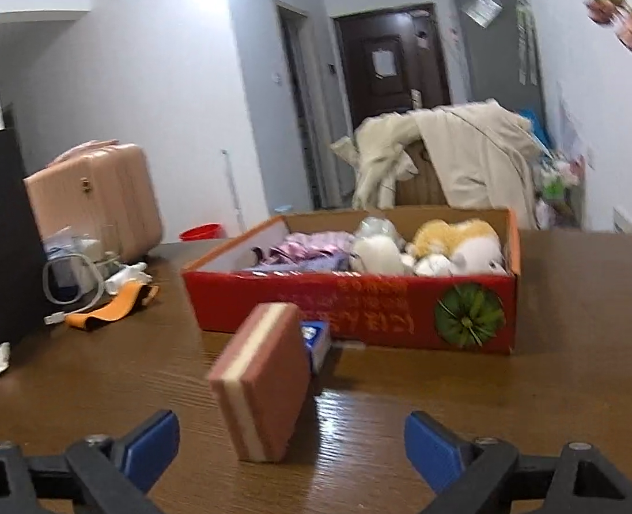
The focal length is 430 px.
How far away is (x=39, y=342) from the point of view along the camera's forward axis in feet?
1.626

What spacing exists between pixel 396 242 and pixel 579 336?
0.825 ft

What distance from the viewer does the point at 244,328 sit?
28.5cm

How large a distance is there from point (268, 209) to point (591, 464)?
3002mm

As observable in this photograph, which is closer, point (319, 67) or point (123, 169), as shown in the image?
point (123, 169)

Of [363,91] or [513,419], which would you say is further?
[363,91]

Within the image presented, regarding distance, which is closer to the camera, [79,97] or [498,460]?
[498,460]

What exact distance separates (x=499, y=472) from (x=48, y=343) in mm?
574

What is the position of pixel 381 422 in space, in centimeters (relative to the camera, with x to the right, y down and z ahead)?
(4.5, 11.1, 27.3)

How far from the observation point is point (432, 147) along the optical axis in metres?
1.118

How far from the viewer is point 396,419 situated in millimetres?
272

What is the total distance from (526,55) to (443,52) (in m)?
1.864

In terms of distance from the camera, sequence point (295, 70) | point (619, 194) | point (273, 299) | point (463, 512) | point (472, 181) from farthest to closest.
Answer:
1. point (295, 70)
2. point (619, 194)
3. point (472, 181)
4. point (273, 299)
5. point (463, 512)

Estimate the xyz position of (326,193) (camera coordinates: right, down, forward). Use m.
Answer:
(0.104, -0.628, 4.197)

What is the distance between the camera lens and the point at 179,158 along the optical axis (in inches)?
121.58

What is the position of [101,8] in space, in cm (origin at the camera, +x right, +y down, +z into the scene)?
(-173.0, -216.4, 282.3)

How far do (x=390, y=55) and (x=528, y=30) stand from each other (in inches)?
85.70

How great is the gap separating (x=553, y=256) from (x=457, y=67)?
428.0cm

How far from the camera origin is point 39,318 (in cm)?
57.8

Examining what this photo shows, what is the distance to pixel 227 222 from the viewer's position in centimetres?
315.2

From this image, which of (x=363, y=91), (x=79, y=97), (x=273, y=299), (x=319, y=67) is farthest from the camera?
(x=363, y=91)

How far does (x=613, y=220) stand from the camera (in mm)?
1233

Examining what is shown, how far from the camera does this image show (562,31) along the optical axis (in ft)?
5.313
